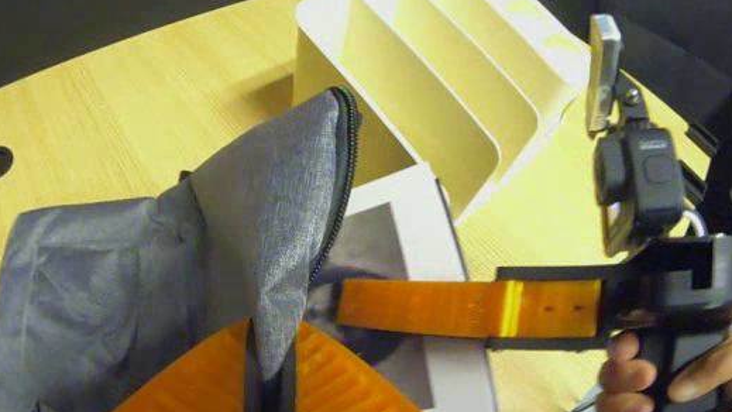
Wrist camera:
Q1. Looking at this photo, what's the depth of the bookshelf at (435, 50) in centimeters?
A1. 48.2 centimeters.

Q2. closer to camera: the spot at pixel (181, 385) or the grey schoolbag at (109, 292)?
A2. The spot at pixel (181, 385).

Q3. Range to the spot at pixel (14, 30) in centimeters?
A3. 38.9 centimeters.

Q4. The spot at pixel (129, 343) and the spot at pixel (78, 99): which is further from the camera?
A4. The spot at pixel (78, 99).

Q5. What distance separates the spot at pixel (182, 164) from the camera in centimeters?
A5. 47.4 centimeters.

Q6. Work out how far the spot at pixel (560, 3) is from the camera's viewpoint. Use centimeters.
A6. 110.8 centimeters.

